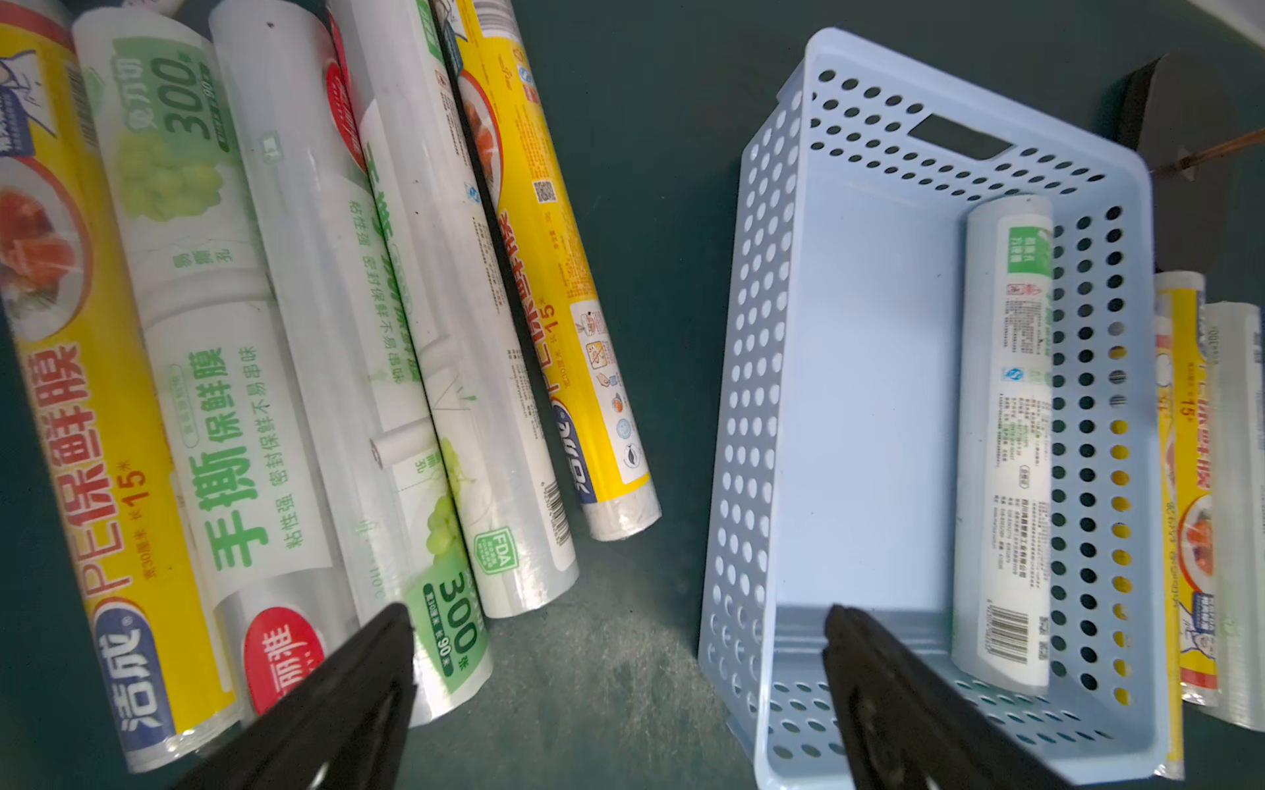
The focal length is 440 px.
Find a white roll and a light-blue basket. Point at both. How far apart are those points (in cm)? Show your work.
White roll: at (1008, 390), depth: about 28.4 cm
Light-blue basket: at (837, 437), depth: about 29.6 cm
Offset across the image: about 10.9 cm
Depth offset = 29.6 - 28.4 = 1.2 cm
Distance = sqrt(offset across the image^2 + depth offset^2) = sqrt(10.9^2 + 1.2^2) = 11.0 cm
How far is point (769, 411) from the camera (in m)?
0.208
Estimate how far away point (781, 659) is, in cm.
27.2
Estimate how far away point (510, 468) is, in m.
0.199
